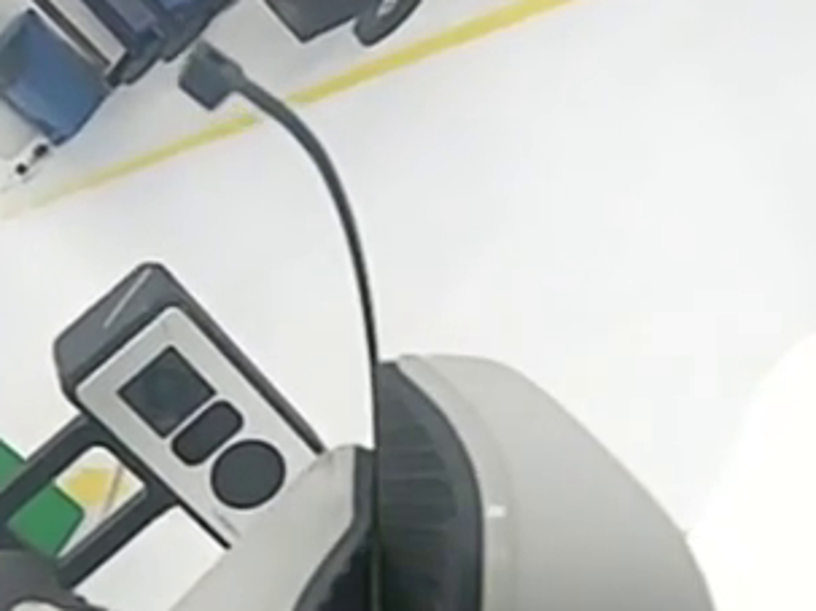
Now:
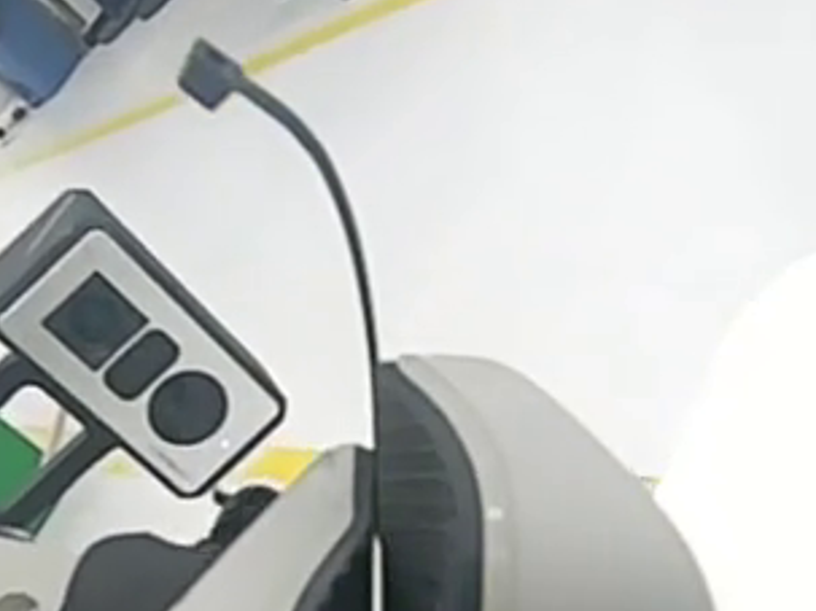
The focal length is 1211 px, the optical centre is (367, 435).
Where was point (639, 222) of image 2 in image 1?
[656, 272]
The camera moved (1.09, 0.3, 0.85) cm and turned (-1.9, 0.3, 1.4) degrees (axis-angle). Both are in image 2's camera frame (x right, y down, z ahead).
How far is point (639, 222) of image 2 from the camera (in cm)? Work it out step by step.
Same point in image 1: (656, 272)
Lens distortion: small
Without the rotation = (656, 272) rotated by (1.9, -0.3, -1.4) degrees = (646, 224)
Parallax in x = 646 − 639 = 7 px, too small to triangulate
Estimated depth ≈ 187.4 cm
